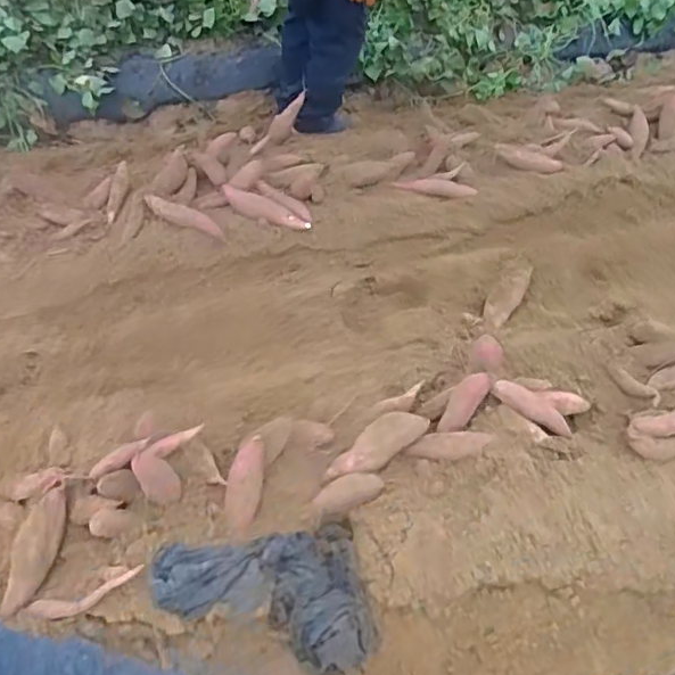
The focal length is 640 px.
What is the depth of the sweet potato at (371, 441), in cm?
153.5
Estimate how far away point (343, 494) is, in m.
1.456
